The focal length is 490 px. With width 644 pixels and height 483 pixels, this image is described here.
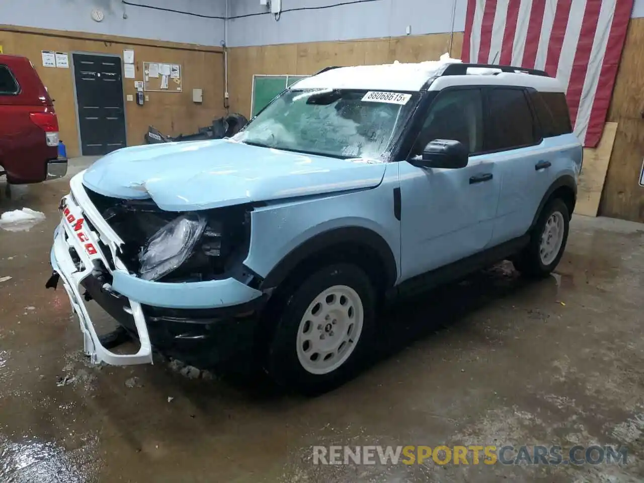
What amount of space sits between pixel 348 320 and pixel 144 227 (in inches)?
45.6

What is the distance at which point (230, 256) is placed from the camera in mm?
2084

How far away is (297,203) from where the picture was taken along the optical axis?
2188 mm

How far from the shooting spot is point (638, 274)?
181 inches

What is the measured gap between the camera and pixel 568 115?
13.8ft

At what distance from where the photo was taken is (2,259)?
437cm

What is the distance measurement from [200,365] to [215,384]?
1.89ft

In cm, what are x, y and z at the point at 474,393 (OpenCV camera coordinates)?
(84, 84, 267)

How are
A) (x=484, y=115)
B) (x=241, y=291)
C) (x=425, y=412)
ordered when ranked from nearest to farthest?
1. (x=241, y=291)
2. (x=425, y=412)
3. (x=484, y=115)

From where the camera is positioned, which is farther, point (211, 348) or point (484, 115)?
point (484, 115)

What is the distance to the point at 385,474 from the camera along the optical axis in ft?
6.86

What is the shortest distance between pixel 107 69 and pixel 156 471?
34.4 feet

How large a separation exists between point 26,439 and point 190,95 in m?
10.9

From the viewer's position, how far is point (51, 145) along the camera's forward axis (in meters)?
6.04

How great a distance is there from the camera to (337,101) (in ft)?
10.2

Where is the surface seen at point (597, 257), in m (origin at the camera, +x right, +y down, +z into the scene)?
(2.88, 0.17, 5.06)

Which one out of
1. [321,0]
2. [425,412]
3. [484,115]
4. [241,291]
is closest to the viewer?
[241,291]

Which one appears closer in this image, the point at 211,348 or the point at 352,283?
the point at 211,348

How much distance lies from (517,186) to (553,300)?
42.7 inches

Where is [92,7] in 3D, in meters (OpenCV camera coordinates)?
(-4.77, -4.87, 10.09)

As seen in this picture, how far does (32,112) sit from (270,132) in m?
4.20

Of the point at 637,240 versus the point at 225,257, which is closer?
the point at 225,257

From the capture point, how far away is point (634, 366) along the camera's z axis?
301 cm
